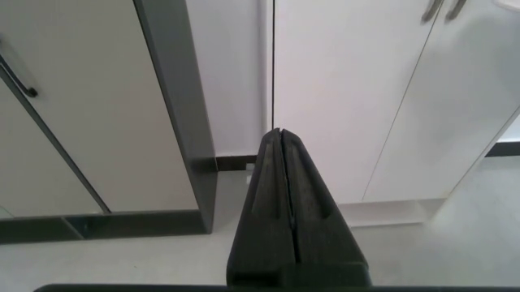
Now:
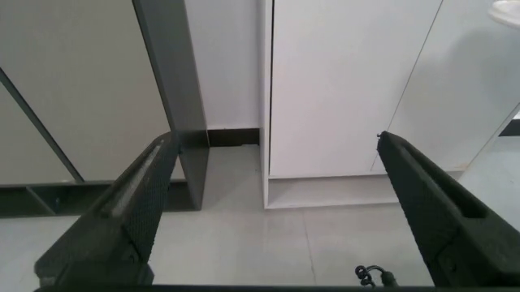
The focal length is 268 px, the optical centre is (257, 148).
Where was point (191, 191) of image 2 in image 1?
[202, 215]
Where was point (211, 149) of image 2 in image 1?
[219, 173]
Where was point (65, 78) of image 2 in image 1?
[100, 137]
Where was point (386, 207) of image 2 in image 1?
[376, 229]
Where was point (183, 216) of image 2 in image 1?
[196, 238]
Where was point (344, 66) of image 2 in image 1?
[335, 123]
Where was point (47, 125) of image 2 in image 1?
[82, 171]
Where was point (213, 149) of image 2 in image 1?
[221, 173]
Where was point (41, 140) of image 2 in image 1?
[77, 182]
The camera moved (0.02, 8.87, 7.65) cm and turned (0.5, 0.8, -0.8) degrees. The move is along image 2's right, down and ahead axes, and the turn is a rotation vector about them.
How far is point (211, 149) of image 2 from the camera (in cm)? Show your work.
Same point in image 1: (219, 173)
Lens distortion: small
Corrected for the turn = (219, 173) rotated by (-0.5, -0.8, 0.8) degrees = (215, 175)
Parallax in y = 175 - 149 = 26 px
Pixels from centre = 175 - 148 = 27 px
Depth = (focal length * move down - pixels from centre * move ahead) / parallax = (268 * 8.87 - 27 * 7.65) / 26 = (2377.16 - 206.55) / 26 = 2170.61 / 26 = 83.5 cm
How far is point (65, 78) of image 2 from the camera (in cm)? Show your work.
Same point in image 1: (100, 137)
Lens distortion: small
Corrected for the turn = (100, 137) rotated by (-0.5, -0.8, 0.8) degrees = (95, 137)
Parallax in y = 137 - 78 = 59 px
Pixels from centre = 137 - 148 = -11 px
Depth = (focal length * move down - pixels from centre * move ahead) / parallax = (268 * 8.87 - (-11) * 7.65) / 59 = (2377.16 - (-84.15)) / 59 = 2461.31 / 59 = 41.7 cm
